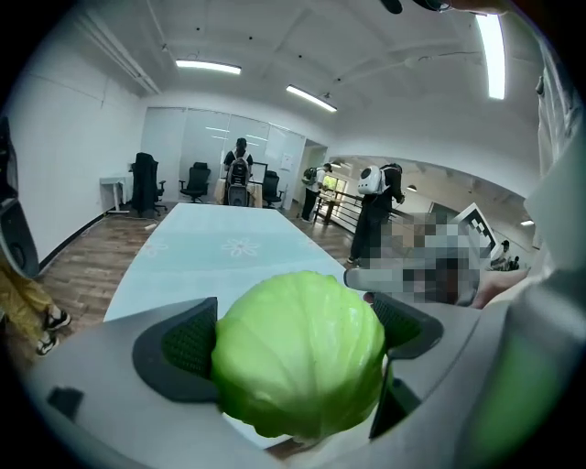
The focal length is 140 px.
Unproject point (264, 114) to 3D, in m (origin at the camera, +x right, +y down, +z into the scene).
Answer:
(-0.782, -3.141, 2.987)

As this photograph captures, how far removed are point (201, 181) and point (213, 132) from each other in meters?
1.278

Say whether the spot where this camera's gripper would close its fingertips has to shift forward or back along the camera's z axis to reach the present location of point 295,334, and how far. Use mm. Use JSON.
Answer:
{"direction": "back", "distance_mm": 40}

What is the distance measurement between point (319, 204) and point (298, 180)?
45.89 inches

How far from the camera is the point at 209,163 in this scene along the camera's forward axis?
9.739 ft

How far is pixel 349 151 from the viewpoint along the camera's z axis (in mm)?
3754

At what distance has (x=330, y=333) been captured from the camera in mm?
72

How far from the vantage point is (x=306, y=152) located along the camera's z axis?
4735mm

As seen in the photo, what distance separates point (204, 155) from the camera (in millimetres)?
2829

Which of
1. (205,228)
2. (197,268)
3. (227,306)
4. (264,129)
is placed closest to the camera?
(227,306)

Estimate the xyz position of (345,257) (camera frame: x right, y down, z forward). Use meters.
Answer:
(0.989, 0.496, 2.509)

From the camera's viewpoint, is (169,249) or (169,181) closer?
(169,249)

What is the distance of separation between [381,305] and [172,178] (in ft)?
13.754

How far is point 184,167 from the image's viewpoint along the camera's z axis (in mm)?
2694

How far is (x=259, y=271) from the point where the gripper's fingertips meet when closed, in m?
0.381

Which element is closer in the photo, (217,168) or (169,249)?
(169,249)

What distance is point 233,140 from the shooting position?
3.008 m

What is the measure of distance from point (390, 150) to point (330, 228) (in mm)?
2595

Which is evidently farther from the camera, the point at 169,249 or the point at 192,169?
the point at 192,169

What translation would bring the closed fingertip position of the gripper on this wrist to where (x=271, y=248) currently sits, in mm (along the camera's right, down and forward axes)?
(-108, 23, 505)

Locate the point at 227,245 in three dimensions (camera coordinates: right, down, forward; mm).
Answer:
(-281, 61, 555)

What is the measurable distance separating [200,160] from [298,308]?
403.0 cm

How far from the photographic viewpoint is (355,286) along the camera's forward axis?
135mm

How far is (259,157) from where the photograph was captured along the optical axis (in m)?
3.516

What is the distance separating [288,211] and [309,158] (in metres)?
2.285

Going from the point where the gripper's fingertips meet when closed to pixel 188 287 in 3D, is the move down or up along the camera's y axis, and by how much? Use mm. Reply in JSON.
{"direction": "down", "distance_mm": 102}

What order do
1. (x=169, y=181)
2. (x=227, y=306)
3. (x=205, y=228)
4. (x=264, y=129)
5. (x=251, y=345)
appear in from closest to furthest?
1. (x=251, y=345)
2. (x=227, y=306)
3. (x=205, y=228)
4. (x=169, y=181)
5. (x=264, y=129)
